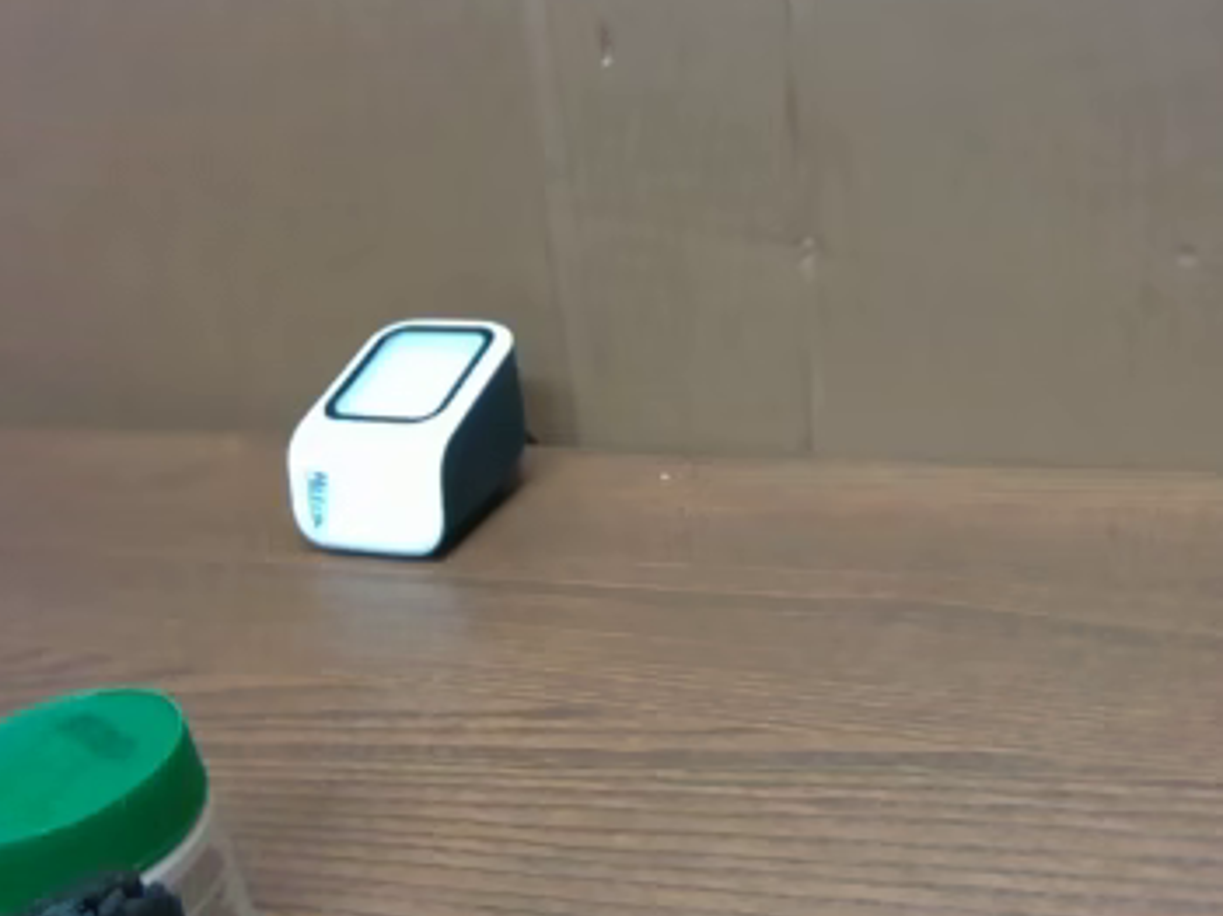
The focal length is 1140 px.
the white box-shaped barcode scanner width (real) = 120 millimetres
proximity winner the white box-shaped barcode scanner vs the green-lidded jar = the green-lidded jar
